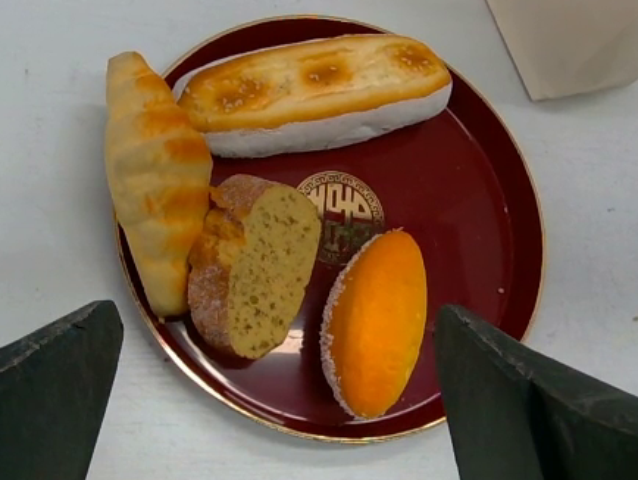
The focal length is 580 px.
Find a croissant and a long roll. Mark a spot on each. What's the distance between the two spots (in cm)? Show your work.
Croissant: pixel (156, 173), depth ≈ 30.8 cm
Long roll: pixel (315, 86), depth ≈ 38.5 cm
Offset across the image ≈ 11.1 cm
Depth offset = 38.5 − 30.8 = 7.7 cm
Straight-line distance = √(offset across the image² + depth offset²) = √(11.1² + 7.7²) = 13.5 cm
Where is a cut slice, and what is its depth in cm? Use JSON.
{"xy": [263, 267], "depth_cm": 34.5}
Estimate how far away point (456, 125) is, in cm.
45.7
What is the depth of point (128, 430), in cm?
33.9
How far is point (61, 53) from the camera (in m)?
0.399
